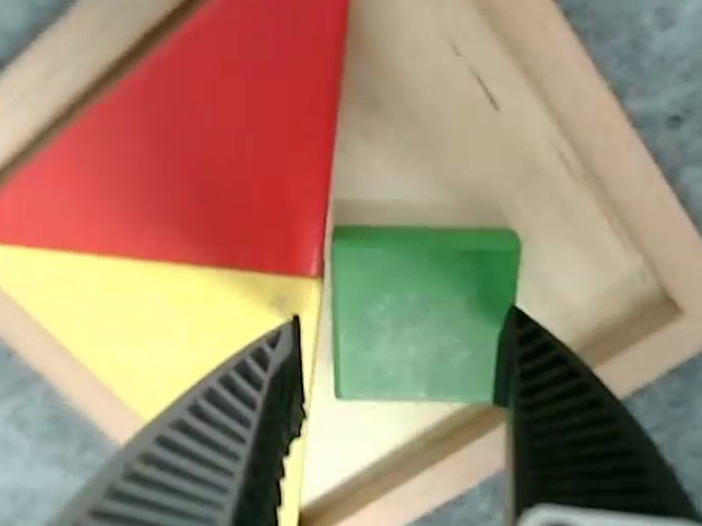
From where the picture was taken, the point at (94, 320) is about 13.4 cm away.
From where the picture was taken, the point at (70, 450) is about 15.9 cm away.
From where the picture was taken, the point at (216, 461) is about 9.0 cm away.
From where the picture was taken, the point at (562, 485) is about 8.4 cm away.
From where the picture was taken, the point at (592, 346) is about 13.9 cm away.
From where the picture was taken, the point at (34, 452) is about 15.9 cm away.
